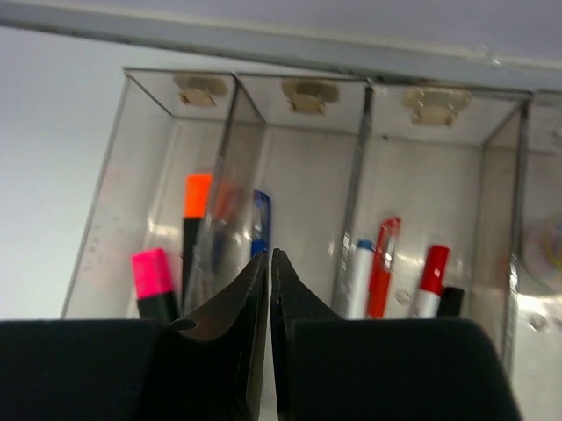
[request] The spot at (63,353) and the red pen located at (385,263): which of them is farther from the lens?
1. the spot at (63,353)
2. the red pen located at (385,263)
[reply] 2.
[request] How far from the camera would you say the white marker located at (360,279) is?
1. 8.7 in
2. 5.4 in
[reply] 1.
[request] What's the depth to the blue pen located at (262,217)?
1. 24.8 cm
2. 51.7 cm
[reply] 1.
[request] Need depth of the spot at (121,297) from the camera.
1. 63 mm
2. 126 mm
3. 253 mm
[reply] 3.
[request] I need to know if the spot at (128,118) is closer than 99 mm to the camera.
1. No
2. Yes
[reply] 1.
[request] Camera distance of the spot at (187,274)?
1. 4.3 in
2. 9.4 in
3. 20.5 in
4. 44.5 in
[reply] 2.
